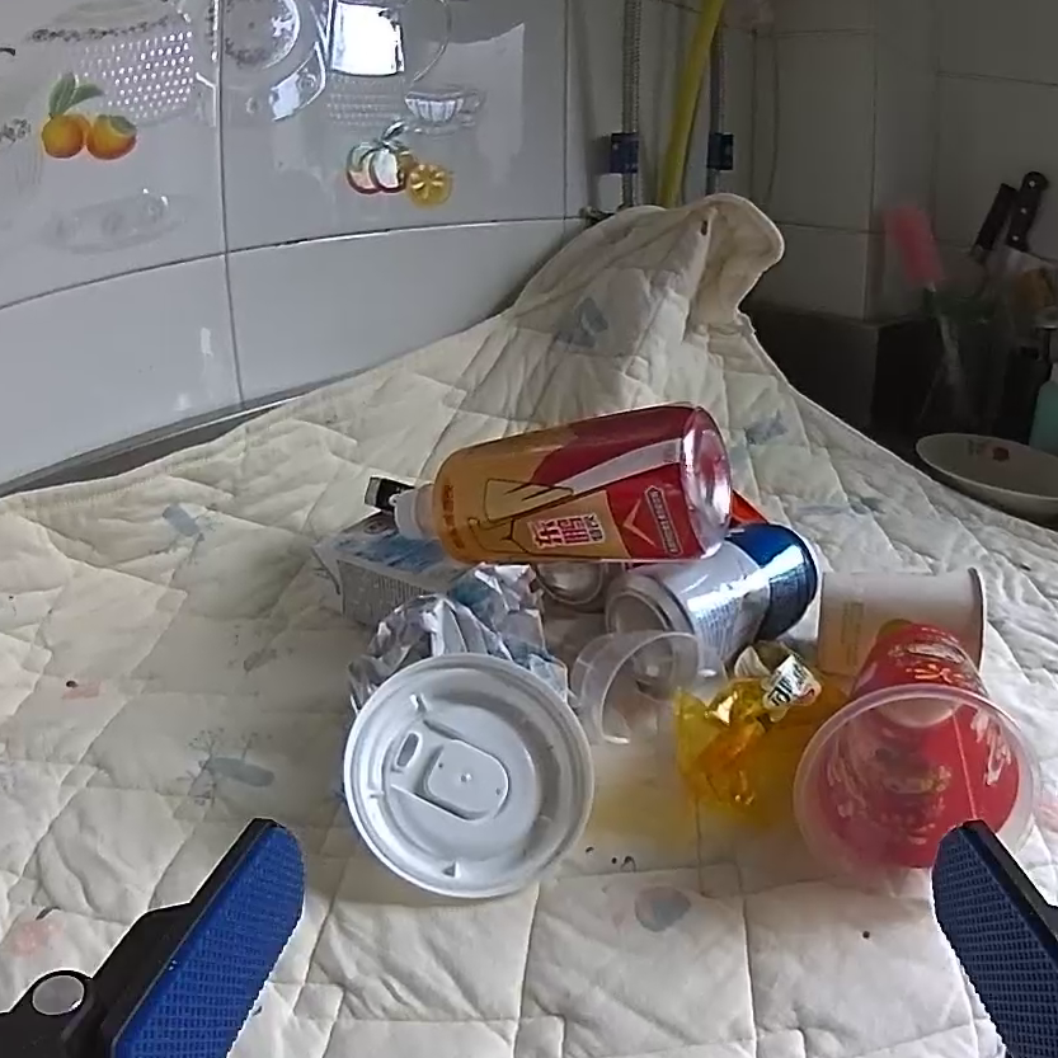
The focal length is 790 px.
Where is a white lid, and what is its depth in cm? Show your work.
Position in the image: (468, 763)
Edge pixels: (344, 776), (592, 776)
Size in pixels = 592 - 344 = 248 px
True size ≈ 9.7 cm
Depth = focal length × true size / size in pixels = 790 × 9.7 / 248 = 30.9 cm
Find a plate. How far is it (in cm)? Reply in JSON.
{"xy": [990, 460], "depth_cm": 73.9}
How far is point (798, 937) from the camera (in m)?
0.262
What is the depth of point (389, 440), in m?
0.553
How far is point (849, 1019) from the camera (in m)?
0.231
